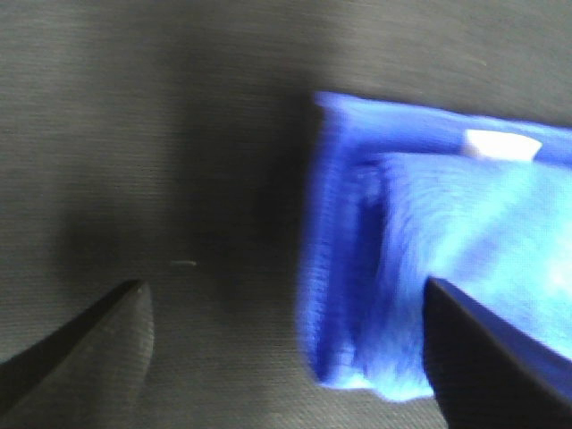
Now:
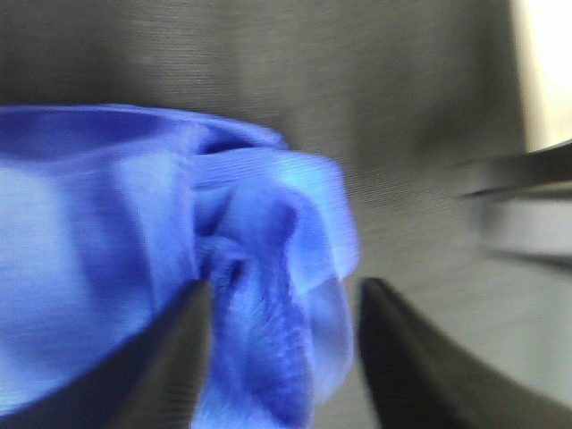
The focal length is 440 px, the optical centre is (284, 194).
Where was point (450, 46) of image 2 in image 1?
out of view
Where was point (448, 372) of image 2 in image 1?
on the gripper
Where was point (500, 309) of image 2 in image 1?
out of view
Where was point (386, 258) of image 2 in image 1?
out of view
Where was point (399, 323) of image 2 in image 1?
on the gripper
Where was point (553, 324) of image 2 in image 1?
out of view
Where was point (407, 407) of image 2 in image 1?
on the gripper
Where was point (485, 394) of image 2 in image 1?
on the gripper
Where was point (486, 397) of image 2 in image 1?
on the gripper
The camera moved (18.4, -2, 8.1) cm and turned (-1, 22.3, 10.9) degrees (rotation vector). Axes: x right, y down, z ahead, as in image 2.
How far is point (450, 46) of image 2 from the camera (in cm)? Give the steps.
Same point in image 1: out of view, so can't triangulate
Depth ~ 29.1 cm
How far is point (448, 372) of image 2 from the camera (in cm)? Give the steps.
Same point in image 1: it moves with the camera, so can't triangulate
Depth ~ 7.5 cm
